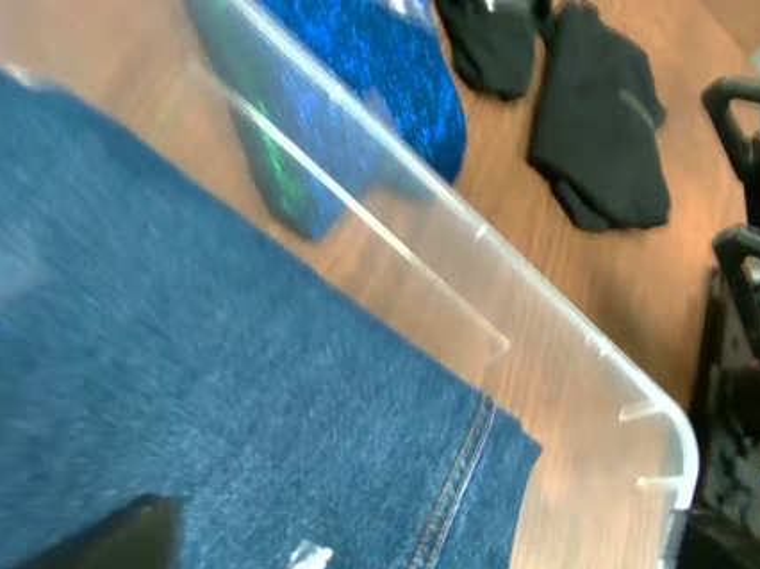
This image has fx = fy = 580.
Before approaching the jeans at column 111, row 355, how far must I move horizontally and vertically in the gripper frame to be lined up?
left 112 mm, down 29 mm
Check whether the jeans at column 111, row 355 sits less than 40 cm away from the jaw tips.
yes
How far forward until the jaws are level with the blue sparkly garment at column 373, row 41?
337 mm
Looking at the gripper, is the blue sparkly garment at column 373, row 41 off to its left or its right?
left
